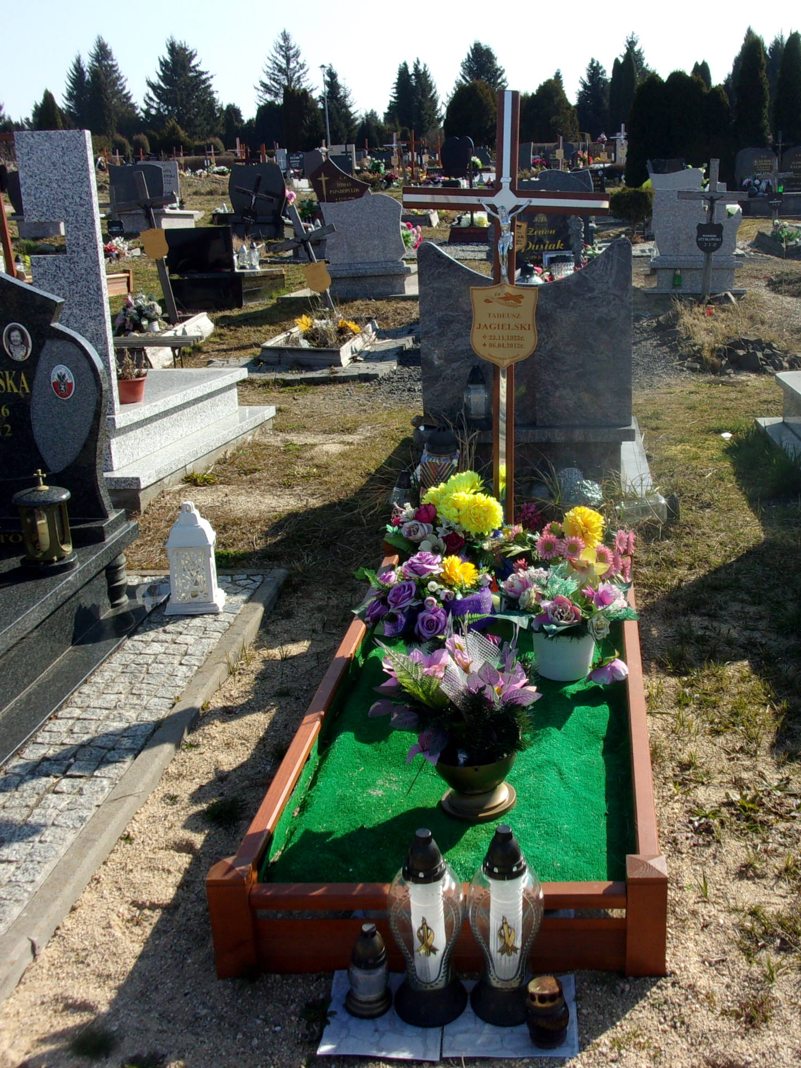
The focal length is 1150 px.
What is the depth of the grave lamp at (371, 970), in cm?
201.5
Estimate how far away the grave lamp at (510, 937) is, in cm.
214.5
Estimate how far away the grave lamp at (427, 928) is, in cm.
214.2
